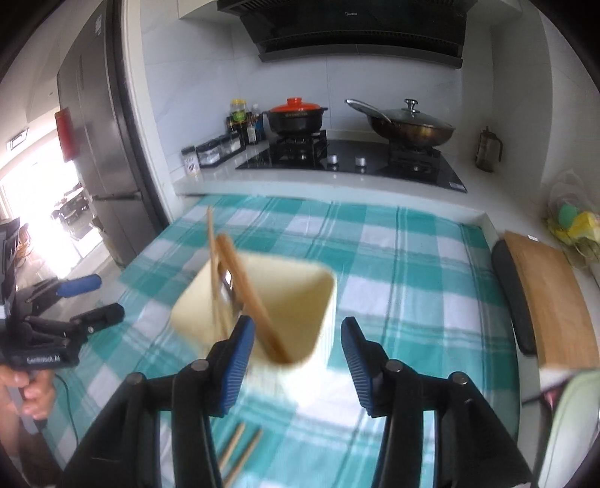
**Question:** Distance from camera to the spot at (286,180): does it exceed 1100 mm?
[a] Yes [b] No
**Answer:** [b]

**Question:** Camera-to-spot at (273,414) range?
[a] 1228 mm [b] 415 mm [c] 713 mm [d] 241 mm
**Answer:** [d]

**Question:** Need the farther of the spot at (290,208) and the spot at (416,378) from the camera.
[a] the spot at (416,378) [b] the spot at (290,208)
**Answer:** [b]

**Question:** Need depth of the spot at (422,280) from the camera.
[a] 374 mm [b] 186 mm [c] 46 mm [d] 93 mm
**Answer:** [a]

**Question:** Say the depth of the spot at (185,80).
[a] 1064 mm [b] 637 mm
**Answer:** [b]

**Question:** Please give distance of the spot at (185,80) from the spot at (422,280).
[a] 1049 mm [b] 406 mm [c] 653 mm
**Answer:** [a]

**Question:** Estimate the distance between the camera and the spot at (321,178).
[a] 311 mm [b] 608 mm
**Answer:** [b]

